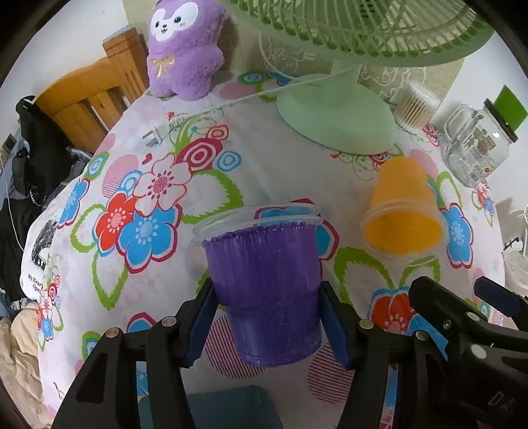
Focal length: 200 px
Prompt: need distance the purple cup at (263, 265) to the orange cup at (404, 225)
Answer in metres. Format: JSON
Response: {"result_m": 0.145}

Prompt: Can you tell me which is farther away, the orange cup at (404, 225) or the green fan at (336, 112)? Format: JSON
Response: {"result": "green fan"}

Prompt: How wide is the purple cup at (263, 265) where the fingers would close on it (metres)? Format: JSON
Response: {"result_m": 0.052}

